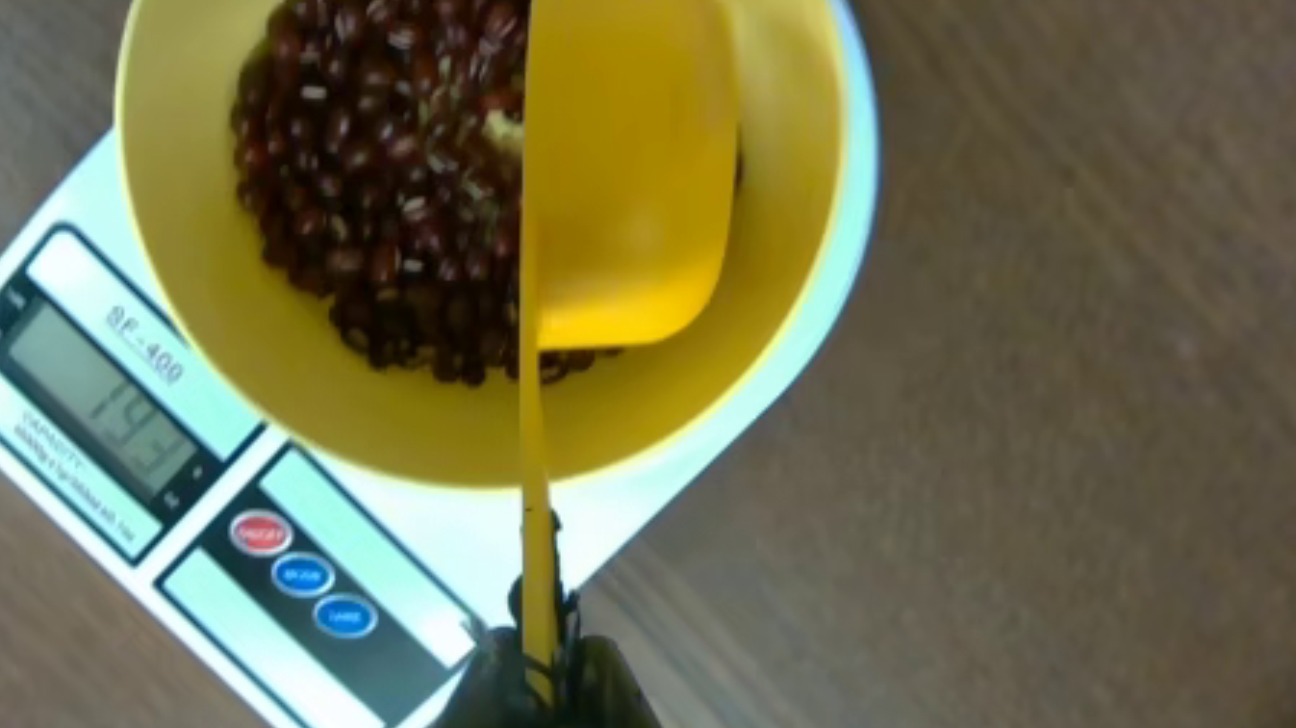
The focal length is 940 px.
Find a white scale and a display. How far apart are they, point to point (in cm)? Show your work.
White scale: pixel (318, 570), depth ≈ 22.7 cm
Display: pixel (56, 353), depth ≈ 22.4 cm
Difference in the image plane ≈ 8.2 cm
Depth difference = 22.7 - 22.4 = 0.3 cm
Straight-line distance = √(difference in the image plane² + depth difference²) = √(8.2² + 0.3²) = 8.2 cm
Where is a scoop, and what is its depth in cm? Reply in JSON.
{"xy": [633, 82], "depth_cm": 14.5}
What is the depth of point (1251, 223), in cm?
23.4
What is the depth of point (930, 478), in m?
0.242
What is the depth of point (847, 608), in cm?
24.5
